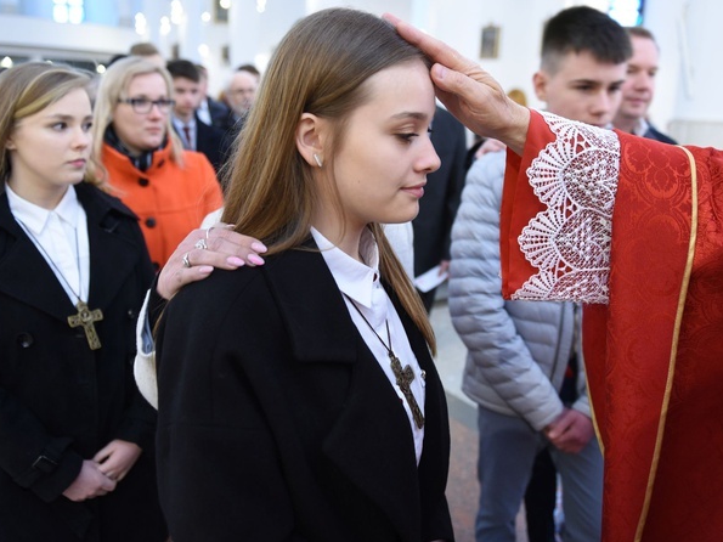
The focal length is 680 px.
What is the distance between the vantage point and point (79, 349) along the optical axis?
2054 millimetres

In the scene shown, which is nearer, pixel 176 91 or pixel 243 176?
pixel 243 176

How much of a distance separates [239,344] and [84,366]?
43.7 inches

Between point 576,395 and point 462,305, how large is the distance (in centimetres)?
55

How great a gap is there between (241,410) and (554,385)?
4.64 feet

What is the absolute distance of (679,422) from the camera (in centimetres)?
136

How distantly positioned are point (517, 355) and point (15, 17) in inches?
1038

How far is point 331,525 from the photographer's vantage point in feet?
4.08

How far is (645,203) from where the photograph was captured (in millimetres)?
1350

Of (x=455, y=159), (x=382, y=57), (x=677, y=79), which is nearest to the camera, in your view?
(x=382, y=57)

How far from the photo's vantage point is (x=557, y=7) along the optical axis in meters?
13.7

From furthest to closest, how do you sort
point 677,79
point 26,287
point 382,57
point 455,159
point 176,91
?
1. point 677,79
2. point 176,91
3. point 455,159
4. point 26,287
5. point 382,57

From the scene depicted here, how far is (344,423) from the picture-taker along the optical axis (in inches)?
47.5

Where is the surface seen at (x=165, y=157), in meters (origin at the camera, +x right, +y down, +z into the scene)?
(-0.95, -0.56, 3.35)

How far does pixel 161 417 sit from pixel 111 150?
2.26 m

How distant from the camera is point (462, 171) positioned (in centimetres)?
401

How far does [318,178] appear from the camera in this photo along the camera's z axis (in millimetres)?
1379

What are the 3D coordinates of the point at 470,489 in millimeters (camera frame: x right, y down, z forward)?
(525, 1044, 3257)

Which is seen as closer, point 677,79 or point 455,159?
point 455,159

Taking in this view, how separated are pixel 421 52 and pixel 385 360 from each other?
0.63 metres

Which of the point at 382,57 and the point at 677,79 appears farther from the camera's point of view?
the point at 677,79

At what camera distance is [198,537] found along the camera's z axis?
1147 millimetres

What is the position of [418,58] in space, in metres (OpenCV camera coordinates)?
(0.11, -0.42, 1.34)
